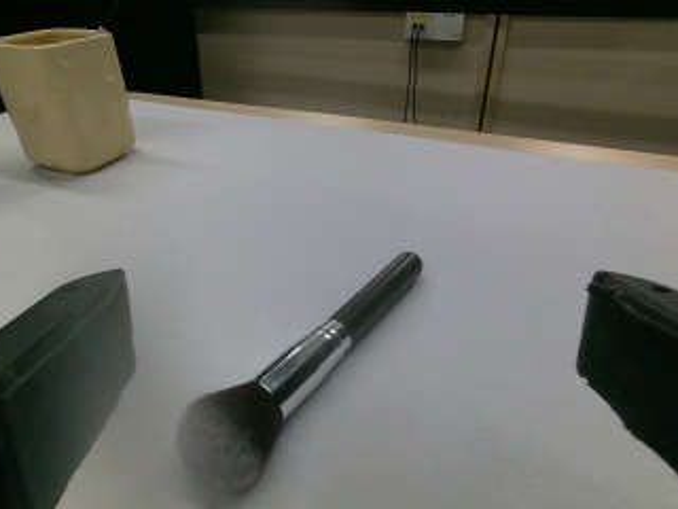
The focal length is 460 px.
With y measured upward from the image's bottom edge, which of the brush at (308, 361) or the cup at (64, 98) comes first when sorting by y ascending? The brush
If the cup at (64, 98) tows the brush at (308, 361) behind it, which way is the pair heading in the image, right or left? Left
Going to the cup at (64, 98) after the brush at (308, 361), would the gripper head right or left? Left
If the items were numbered upward starting from the bottom of the picture, which of the cup at (64, 98) or the brush at (308, 361) gets the smaller number? The brush
Suppose the cup at (64, 98) and the brush at (308, 361) were aligned directly in front of the lens, one behind the other. Which would hide the other, the brush at (308, 361) or the cup at (64, 98)? The brush
Using a heat-style depth colormap where near is light and far is dark, would the cup at (64, 98) or the brush at (308, 361) be the darker patch? Answer the cup at (64, 98) or the brush at (308, 361). The cup
